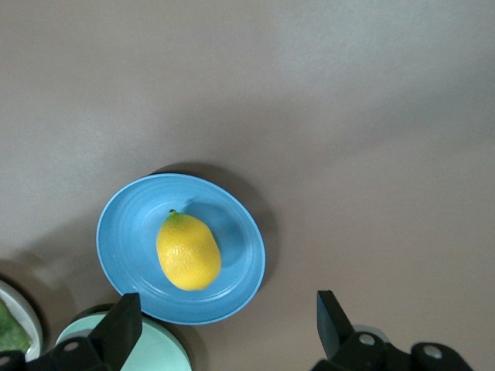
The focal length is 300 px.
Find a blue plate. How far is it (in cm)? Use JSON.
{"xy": [133, 216], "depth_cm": 35.1}
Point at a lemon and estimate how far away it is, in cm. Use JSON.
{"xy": [188, 251], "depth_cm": 29.9}
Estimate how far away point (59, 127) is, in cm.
33.7
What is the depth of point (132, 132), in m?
0.331
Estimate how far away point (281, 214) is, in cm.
34.4
